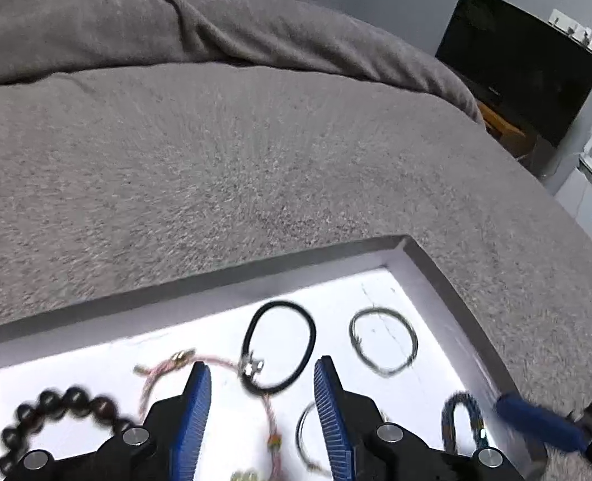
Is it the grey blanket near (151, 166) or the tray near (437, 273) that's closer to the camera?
Pretty sure it's the tray.

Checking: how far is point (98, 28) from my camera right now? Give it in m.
Estimated at 0.375 m.

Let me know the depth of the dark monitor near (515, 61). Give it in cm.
That's 107.6 cm.

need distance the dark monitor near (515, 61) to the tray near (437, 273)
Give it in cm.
Roughly 142.2 cm.

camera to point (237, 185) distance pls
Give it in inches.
I'd estimate 10.9 in.

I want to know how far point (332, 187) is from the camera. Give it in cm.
Around 31.5 cm.

